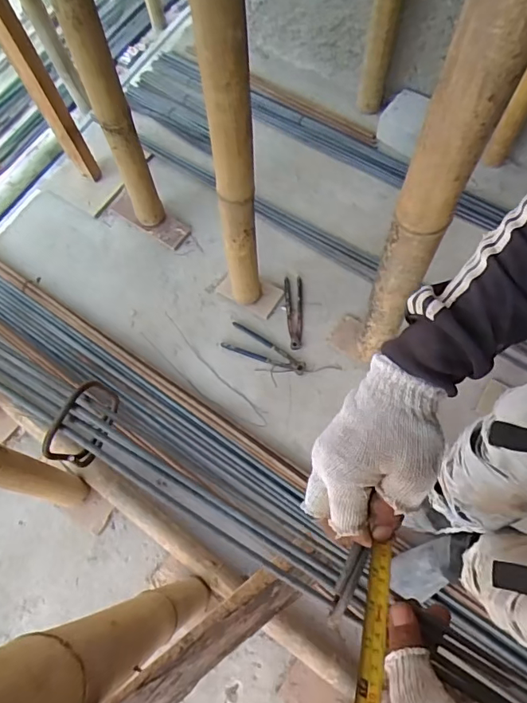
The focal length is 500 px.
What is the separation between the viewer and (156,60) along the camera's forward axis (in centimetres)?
157.2

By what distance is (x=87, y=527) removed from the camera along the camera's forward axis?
1279mm

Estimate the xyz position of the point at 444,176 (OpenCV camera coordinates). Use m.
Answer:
(0.251, -0.242, 0.689)

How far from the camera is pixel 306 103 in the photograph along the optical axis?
1.56m

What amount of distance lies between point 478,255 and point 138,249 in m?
1.29

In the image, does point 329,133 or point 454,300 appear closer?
point 454,300

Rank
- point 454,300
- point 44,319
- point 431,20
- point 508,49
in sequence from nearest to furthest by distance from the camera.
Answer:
1. point 454,300
2. point 508,49
3. point 431,20
4. point 44,319

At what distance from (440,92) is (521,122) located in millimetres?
995

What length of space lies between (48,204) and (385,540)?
1528mm

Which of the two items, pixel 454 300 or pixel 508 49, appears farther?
pixel 508 49

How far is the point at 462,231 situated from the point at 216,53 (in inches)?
38.78

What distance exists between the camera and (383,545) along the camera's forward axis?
0.36m

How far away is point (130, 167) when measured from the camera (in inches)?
49.61

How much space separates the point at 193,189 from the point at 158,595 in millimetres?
1154

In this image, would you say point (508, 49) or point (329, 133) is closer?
point (508, 49)

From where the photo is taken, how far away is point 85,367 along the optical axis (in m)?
1.40

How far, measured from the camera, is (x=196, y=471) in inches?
50.63

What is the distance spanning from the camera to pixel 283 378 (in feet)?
4.51

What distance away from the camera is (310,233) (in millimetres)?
1493

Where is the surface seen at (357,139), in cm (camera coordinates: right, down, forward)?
(28.7, -65.1, 152.6)

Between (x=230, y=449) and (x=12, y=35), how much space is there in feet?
3.72

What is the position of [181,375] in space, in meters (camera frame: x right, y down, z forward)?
(-0.226, 0.067, 1.377)

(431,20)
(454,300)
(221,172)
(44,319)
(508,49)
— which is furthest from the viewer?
(44,319)
